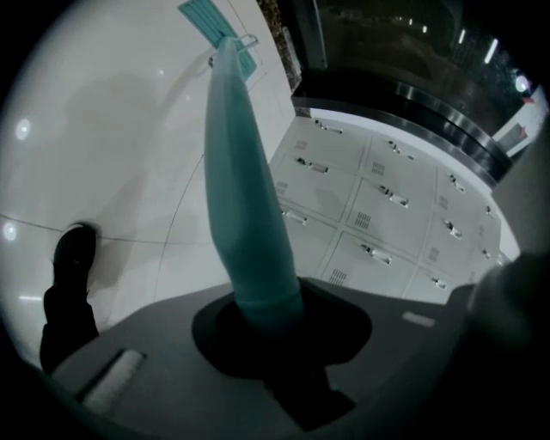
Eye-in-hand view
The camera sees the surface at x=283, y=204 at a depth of 619 mm.
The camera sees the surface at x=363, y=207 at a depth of 503 mm.
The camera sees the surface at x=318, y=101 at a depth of 517 mm.
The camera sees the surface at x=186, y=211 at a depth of 389 mm.
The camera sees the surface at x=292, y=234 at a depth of 584 mm.
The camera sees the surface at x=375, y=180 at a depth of 500 mm.
